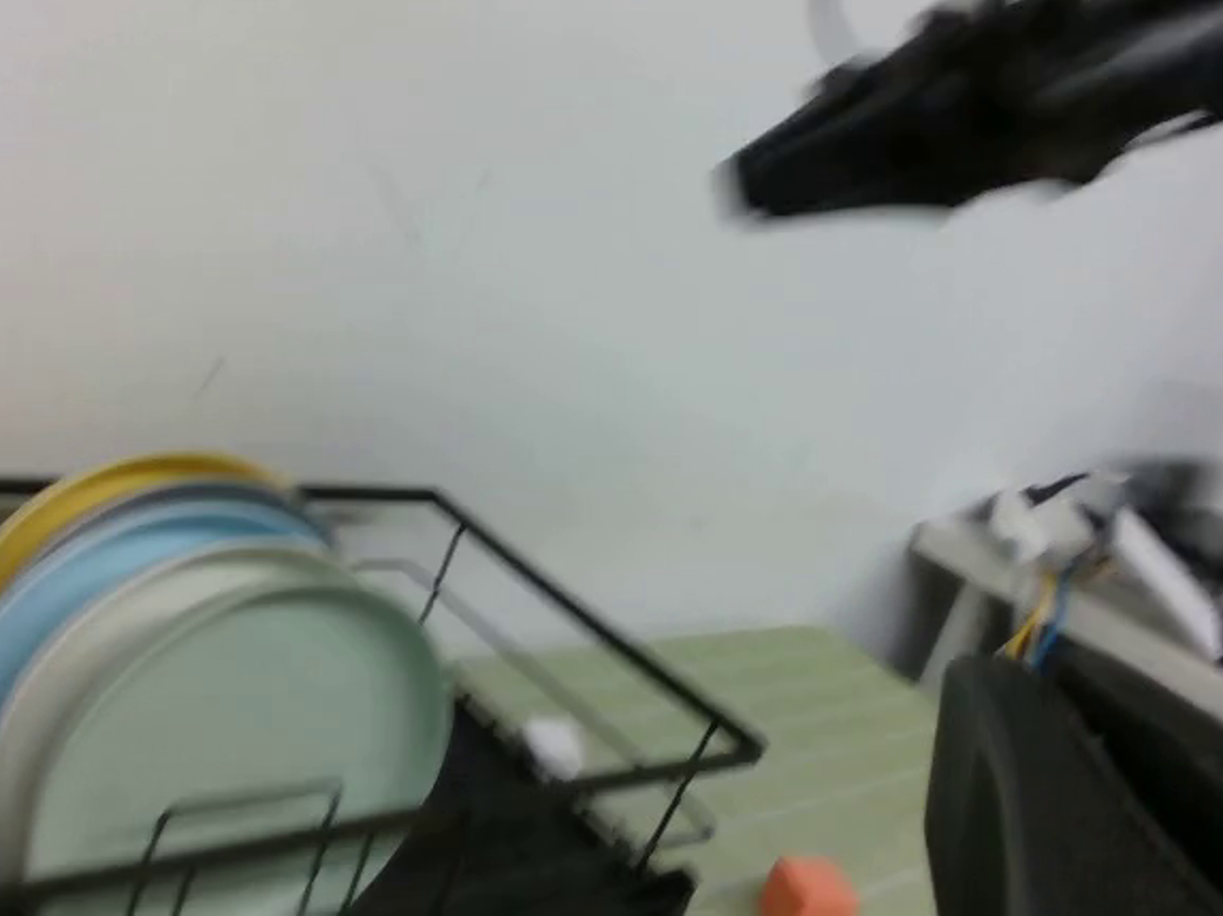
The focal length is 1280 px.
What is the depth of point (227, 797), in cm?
55.9
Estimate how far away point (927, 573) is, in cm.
132.8
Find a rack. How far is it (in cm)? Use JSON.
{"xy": [504, 840], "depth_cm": 73.3}
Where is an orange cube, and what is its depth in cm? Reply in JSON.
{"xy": [816, 885], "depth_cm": 73.7}
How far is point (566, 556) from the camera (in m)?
0.968
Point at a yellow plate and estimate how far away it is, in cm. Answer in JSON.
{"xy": [71, 498], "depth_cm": 53.3}
